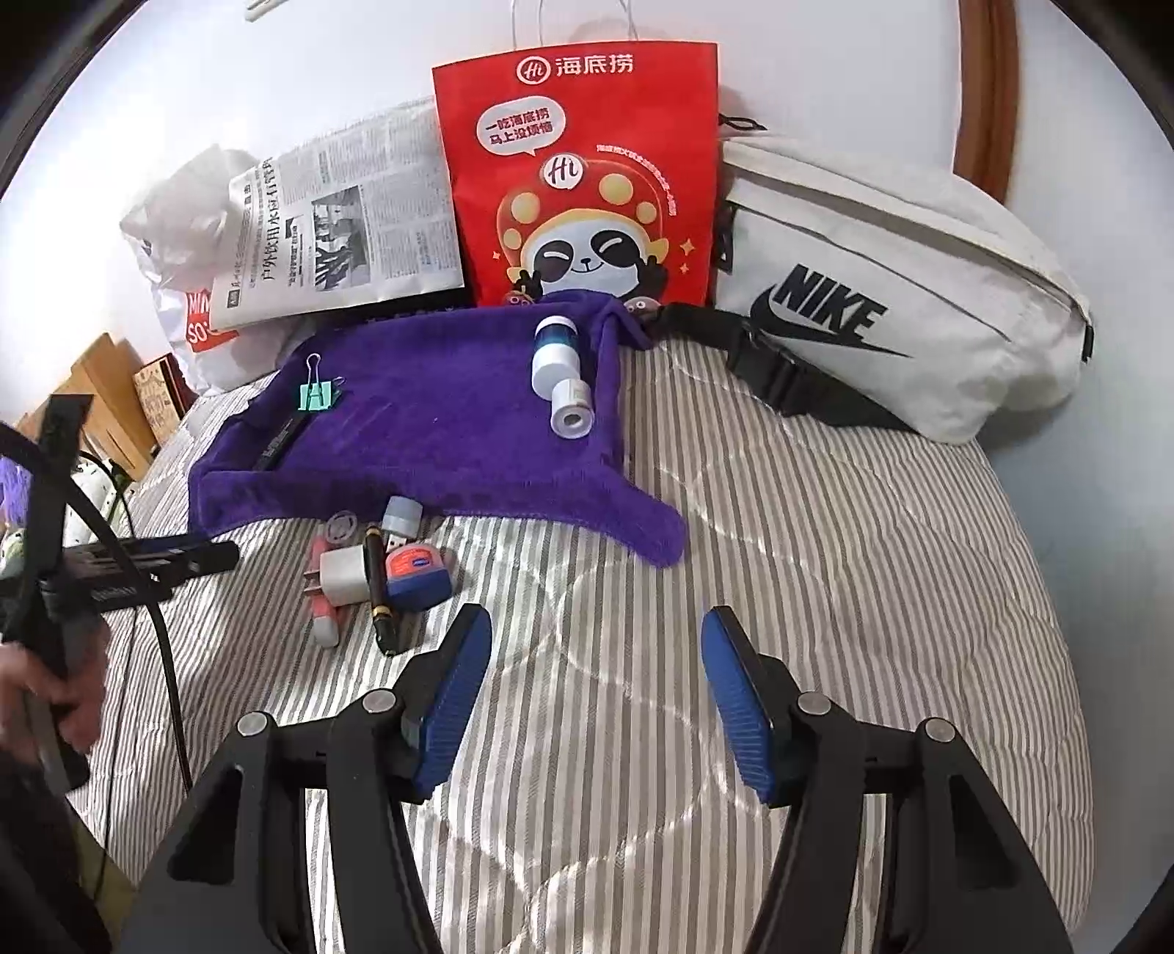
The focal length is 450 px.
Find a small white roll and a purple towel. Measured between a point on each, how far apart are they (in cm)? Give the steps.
Small white roll: at (572, 415), depth ~ 29.4 cm
Purple towel: at (438, 419), depth ~ 33.1 cm
Gap across the image ~ 10.6 cm
Depth gap = 33.1 - 29.4 = 3.7 cm
Distance = sqrt(gap across the image**2 + depth gap**2) = sqrt(10.6**2 + 3.7**2) = 11.2 cm
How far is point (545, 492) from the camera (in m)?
0.244
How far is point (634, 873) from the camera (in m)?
0.142
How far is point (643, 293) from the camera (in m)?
0.382
